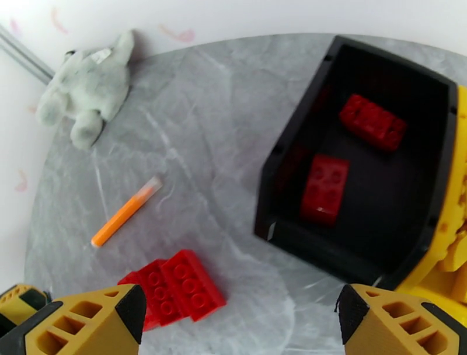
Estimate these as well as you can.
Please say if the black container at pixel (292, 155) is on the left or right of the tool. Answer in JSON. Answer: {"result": "right"}
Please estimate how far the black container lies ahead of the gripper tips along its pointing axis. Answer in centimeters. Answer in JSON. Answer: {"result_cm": 9.7}
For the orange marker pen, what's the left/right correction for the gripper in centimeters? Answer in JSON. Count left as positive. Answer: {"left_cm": 13.7}
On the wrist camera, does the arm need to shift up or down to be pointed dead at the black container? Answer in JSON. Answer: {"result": "up"}
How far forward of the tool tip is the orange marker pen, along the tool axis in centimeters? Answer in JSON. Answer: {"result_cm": 16.5}
